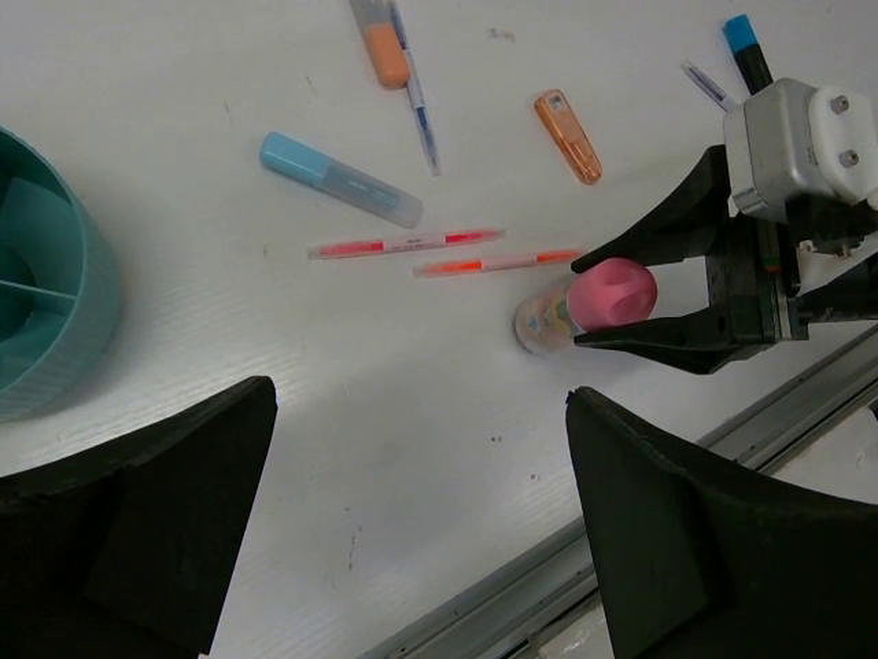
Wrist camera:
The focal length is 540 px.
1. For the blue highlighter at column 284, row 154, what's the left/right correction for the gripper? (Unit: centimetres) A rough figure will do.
10 cm to the left
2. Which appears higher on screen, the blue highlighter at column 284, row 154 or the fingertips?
The blue highlighter at column 284, row 154
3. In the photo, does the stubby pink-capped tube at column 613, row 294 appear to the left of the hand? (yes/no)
No
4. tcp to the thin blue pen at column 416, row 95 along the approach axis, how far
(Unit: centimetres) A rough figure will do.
33 cm
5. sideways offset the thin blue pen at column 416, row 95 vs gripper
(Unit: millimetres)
14 mm to the left
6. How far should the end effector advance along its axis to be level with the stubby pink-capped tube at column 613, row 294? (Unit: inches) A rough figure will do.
5 in
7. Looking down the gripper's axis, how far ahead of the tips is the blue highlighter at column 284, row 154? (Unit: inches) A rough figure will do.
10 in
